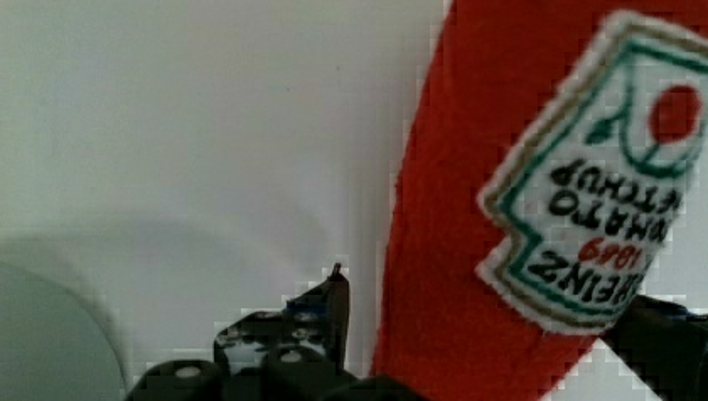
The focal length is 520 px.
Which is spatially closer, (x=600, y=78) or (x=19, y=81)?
(x=600, y=78)

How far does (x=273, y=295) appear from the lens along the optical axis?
16.8cm

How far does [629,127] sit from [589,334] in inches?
2.27

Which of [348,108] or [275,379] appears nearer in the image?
[275,379]

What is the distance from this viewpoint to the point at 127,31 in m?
0.166

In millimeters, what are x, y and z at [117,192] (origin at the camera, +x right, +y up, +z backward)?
(-73, 2, -163)

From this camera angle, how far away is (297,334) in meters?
0.118

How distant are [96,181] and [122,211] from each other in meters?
0.012

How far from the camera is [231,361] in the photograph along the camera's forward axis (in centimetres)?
11.0

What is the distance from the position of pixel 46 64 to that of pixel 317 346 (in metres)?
0.127

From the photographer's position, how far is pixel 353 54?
0.166 meters

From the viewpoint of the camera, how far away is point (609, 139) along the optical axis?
110 mm

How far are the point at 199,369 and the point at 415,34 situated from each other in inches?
4.73

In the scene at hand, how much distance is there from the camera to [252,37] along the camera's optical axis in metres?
0.166

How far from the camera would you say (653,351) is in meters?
0.133

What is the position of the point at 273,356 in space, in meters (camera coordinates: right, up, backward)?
(-0.016, -0.031, -0.105)

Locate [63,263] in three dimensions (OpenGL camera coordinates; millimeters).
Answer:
(-92, -20, -167)

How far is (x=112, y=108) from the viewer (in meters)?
0.164

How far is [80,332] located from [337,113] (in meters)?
0.108

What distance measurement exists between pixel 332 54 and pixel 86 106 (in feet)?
0.256

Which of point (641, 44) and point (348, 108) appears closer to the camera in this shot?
point (641, 44)
